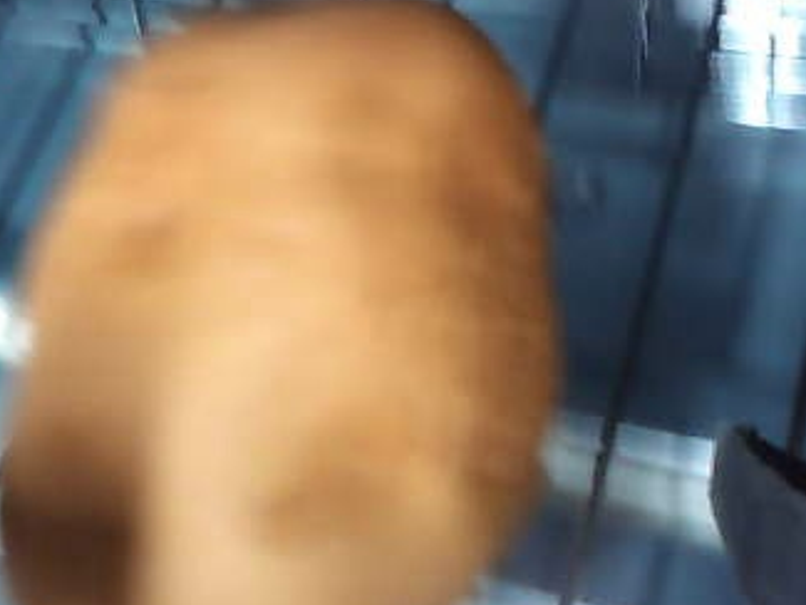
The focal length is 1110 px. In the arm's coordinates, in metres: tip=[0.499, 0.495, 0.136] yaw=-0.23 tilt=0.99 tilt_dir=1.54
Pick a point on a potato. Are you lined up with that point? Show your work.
Potato: pixel (281, 363)
Going straight down, the gripper lands at: (348, 449)
Gap right in the picture ≈ 0.004 m
Gap up in the picture ≈ -0.007 m, ignoring height (the point only appears above the landing spot because of the viewpoint)
Picture right, in the arm's axes = (cos(yaw), sin(yaw)) = (cos(-0.23), sin(-0.23)) = (0.974, -0.228)
Picture up, in the arm's axes = (-sin(yaw), cos(yaw)) = (0.228, 0.974)
Move = gap right · picture right + gap up · picture up = 0.004 · (0.974, -0.228) + (-0.007) · (0.228, 0.974) = (0.002, -0.008) m
New position = tip + move = (0.499, 0.495) + (0.002, -0.008) = (0.501, 0.487) m
Distance to move = √(0.002² + (-0.008)²) = 0.008 m
Lined up (within 0.02 m)? 0.008 < 0.02, so yes
